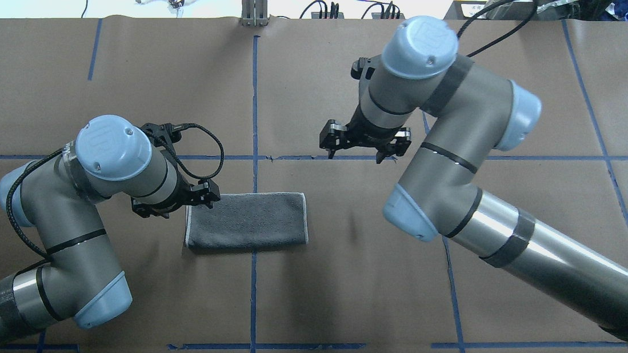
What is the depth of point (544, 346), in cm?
76.1
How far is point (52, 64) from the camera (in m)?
0.98
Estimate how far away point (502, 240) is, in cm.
47.4
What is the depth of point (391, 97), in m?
0.52
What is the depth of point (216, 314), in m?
0.78
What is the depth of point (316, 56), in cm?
99.6
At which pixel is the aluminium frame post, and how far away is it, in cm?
(254, 12), 99.1 cm
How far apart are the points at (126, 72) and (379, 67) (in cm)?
68.5
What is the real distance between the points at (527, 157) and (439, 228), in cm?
56.3
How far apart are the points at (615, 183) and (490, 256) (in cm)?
64.7
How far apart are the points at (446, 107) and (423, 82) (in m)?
0.04
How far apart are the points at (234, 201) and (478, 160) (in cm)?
49.1
